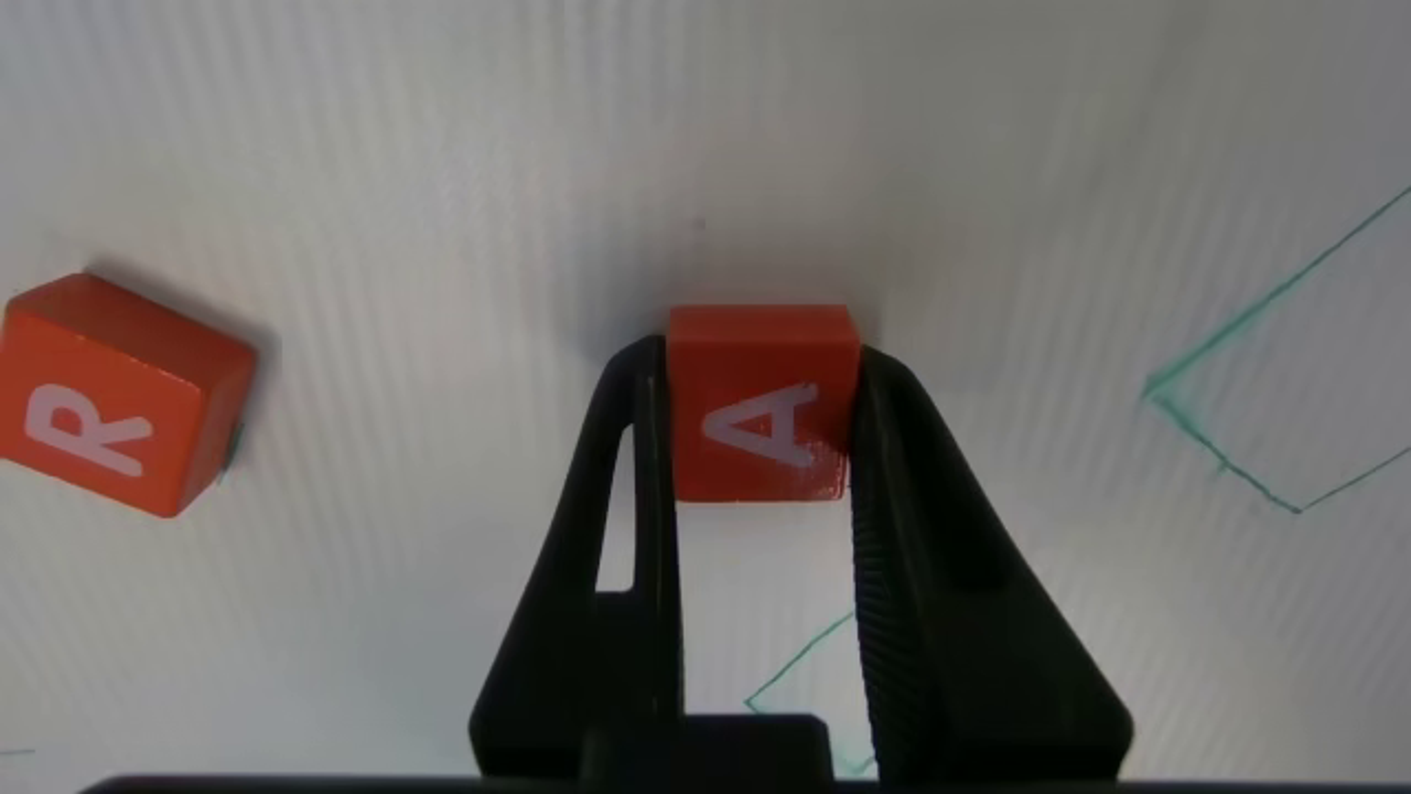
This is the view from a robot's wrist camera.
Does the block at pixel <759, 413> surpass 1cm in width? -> Yes.
